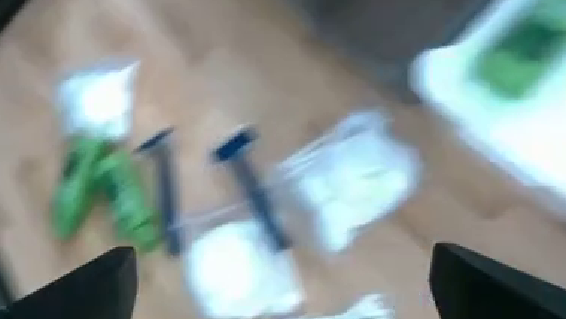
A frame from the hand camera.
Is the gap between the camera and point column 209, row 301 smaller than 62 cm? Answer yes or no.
yes
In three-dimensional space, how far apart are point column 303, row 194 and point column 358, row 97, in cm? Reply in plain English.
The Euclidean distance from point column 303, row 194 to point column 358, row 97 measures 9.3 cm.
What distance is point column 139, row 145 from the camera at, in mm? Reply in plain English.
Point column 139, row 145 is at a depth of 468 mm.
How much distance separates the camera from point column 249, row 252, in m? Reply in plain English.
Point column 249, row 252 is at a depth of 0.372 m.
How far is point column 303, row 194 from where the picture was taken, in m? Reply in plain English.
The estimated depth of point column 303, row 194 from the camera is 0.370 m.
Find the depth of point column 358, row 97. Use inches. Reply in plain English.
From where the picture was taken, point column 358, row 97 is about 15.7 in away.
